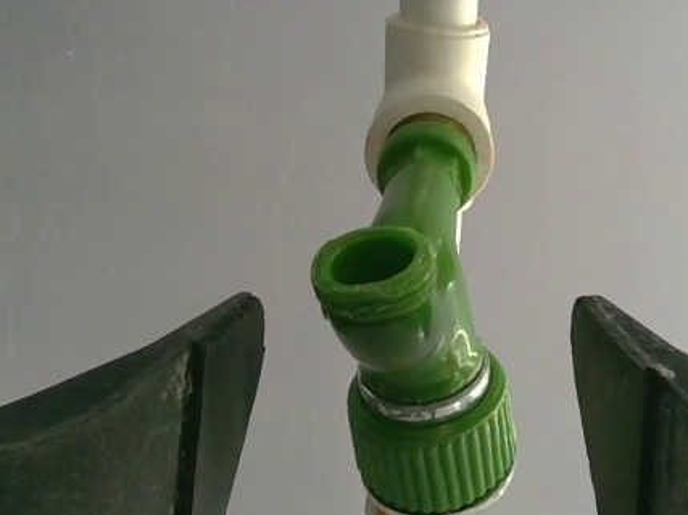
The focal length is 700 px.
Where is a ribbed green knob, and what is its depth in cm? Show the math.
Position in the image: (437, 465)
Edges: (357, 457), (513, 427)
Size in pixels = √((513 − 357)² + (457 − 427)²) = 159 px
True size ≈ 3.6 cm
Distance = focal length × true size ÷ size in pixels = 700 × 3.6 ÷ 159 = 15.8 cm
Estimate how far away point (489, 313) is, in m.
0.673
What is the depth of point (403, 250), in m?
0.115
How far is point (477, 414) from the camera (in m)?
0.149
